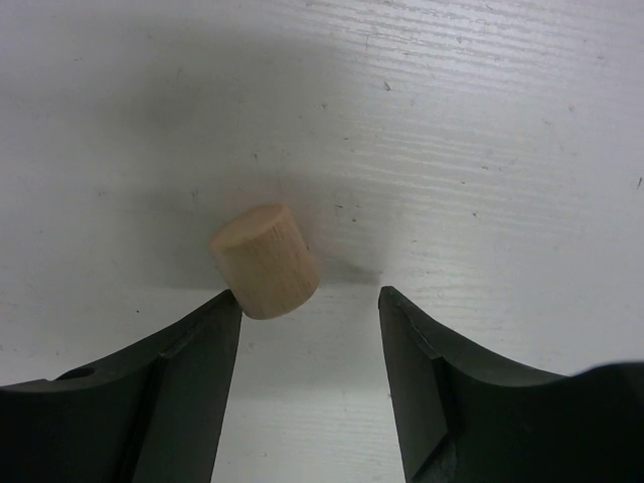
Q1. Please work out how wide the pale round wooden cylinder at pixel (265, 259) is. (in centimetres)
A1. The pale round wooden cylinder at pixel (265, 259): about 3.0 centimetres.

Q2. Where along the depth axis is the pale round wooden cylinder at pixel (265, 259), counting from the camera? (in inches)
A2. Looks like 5.0 inches.

